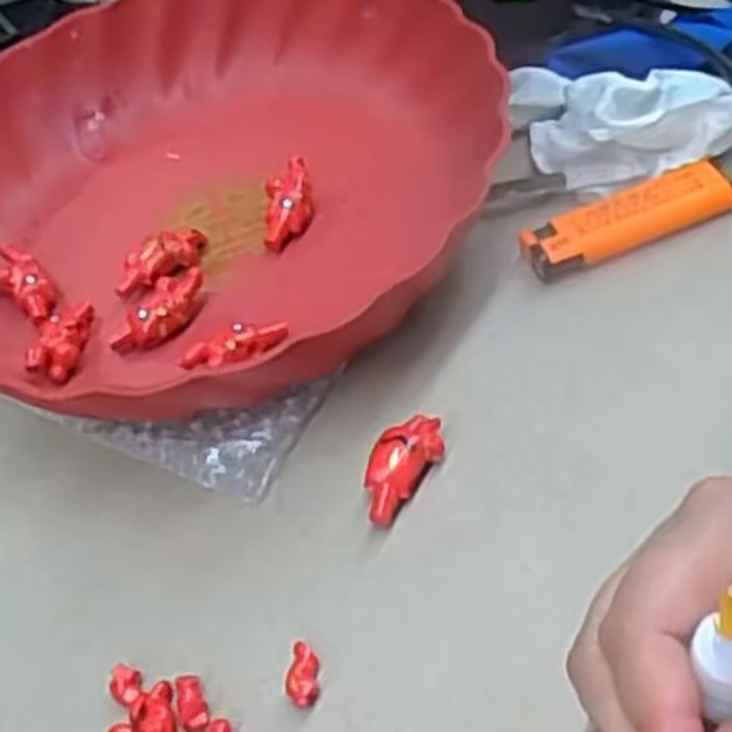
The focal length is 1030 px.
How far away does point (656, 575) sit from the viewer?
0.23 metres

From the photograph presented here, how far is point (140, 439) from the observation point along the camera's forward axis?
368mm

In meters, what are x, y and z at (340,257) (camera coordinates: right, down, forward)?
(-0.010, -0.044, 0.414)

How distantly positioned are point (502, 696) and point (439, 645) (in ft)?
0.08

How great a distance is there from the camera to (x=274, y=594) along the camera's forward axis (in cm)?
32.2

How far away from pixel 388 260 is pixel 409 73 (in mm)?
98

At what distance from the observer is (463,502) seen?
0.33 m

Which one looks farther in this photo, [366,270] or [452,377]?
[366,270]

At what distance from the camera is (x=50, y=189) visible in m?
0.47

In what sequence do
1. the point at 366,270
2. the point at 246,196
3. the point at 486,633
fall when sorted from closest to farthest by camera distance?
the point at 486,633
the point at 366,270
the point at 246,196

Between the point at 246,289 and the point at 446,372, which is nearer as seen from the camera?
the point at 446,372

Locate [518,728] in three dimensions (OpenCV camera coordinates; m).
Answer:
(0.041, 0.098, 0.277)

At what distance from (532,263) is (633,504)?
0.360 feet

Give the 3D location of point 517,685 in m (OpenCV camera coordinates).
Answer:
(0.042, 0.089, 0.285)

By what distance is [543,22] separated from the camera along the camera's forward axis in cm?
46.4

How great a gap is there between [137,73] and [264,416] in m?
0.22

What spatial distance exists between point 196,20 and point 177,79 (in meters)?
0.03

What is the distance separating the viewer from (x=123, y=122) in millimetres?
493

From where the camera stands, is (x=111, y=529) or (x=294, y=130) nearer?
(x=111, y=529)

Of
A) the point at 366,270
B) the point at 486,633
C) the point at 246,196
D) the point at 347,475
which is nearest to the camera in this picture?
the point at 486,633

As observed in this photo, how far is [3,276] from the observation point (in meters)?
0.42

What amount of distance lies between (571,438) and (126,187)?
0.808ft

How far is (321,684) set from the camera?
0.976 ft
